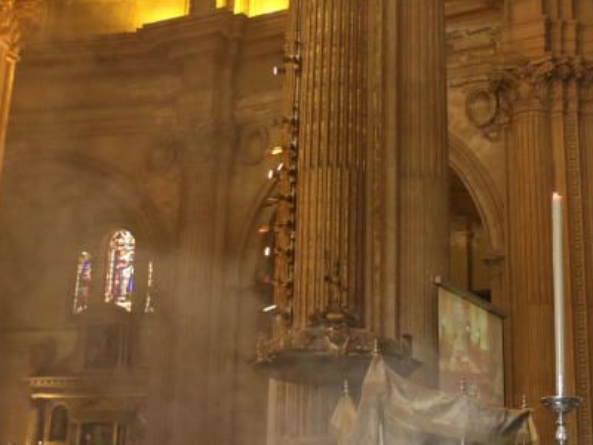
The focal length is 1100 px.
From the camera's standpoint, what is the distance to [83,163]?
78.1 feet

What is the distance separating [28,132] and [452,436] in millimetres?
18007

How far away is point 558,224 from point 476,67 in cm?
1265

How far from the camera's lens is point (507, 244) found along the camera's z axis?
710 inches

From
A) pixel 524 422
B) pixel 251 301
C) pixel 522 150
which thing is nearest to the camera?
pixel 524 422

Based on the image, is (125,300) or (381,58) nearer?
(381,58)

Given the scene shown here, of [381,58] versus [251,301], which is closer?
[381,58]

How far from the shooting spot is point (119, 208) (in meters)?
23.6

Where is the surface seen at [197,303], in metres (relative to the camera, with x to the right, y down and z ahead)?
(-1.82, 1.52, 21.26)

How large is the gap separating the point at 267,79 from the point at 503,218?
19.4 feet

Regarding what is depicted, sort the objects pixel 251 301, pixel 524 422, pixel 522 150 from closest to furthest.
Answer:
pixel 524 422, pixel 522 150, pixel 251 301

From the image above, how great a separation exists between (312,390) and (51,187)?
16.4 meters

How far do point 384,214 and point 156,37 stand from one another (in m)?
14.8

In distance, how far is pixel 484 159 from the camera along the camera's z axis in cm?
1925

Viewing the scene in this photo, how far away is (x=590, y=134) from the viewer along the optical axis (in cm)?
1803

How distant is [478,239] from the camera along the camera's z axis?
23.4 m

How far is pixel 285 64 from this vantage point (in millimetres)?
9730

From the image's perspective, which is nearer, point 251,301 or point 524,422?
point 524,422

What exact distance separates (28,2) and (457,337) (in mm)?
12781

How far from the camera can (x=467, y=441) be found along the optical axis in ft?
26.9

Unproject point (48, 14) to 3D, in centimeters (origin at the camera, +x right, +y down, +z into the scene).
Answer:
(-531, -453, 2473)

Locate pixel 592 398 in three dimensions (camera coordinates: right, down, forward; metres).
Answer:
(4.57, 2.73, 16.69)

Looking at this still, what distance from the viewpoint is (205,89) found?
72.7ft
